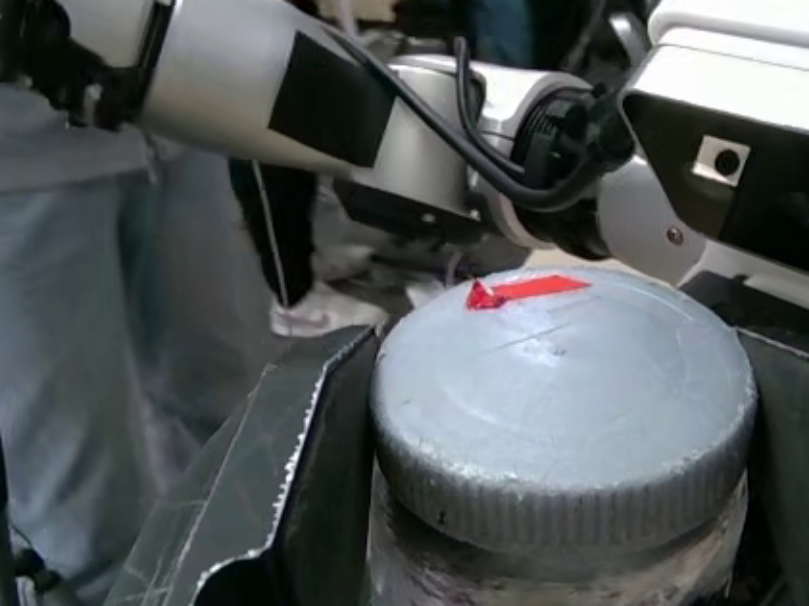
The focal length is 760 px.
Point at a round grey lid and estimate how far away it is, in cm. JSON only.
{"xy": [577, 418], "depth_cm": 8.2}
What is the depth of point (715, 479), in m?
0.079
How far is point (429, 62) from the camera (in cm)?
30.3
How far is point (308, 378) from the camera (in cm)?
7.8
